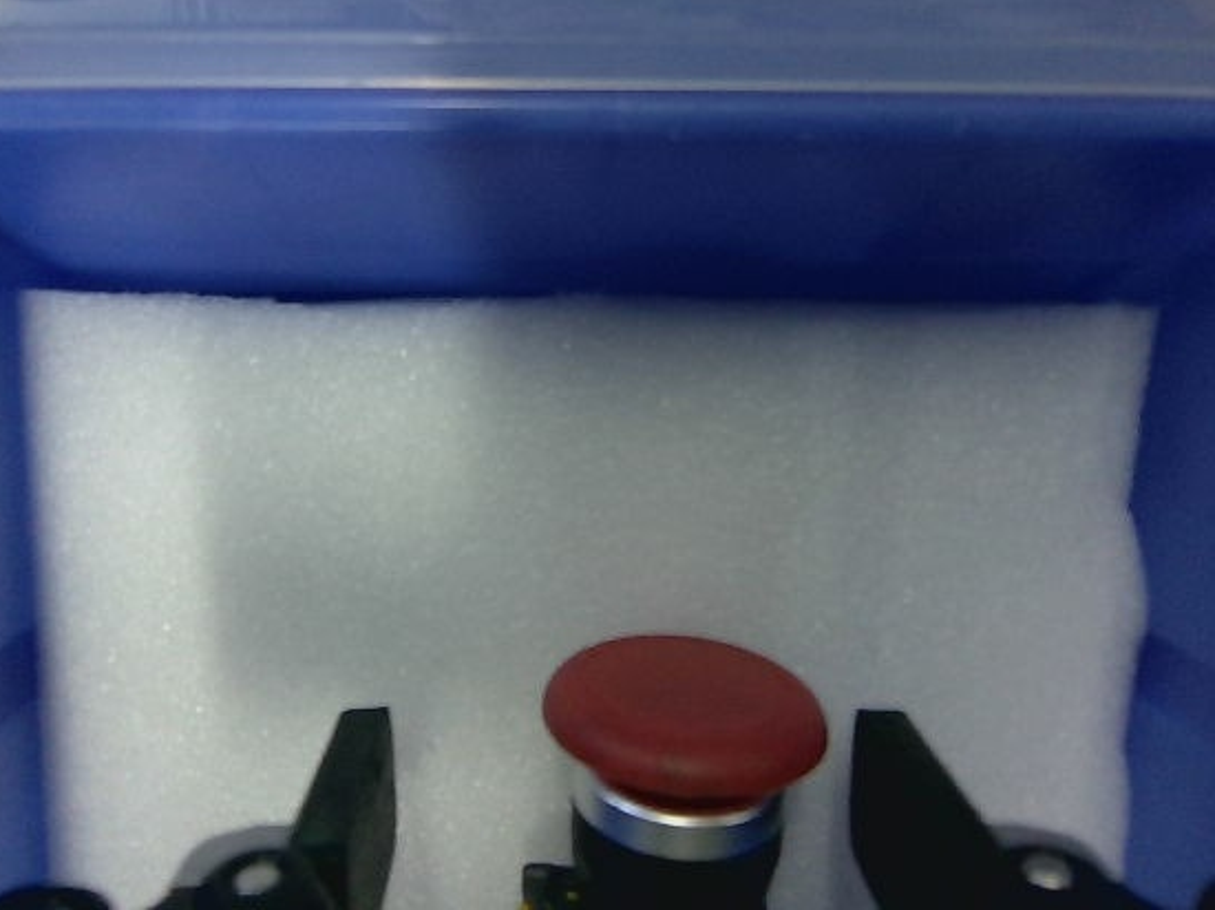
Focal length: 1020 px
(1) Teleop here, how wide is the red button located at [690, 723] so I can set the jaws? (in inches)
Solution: approximately 1.5 in
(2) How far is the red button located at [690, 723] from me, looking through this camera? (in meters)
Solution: approximately 0.131 m
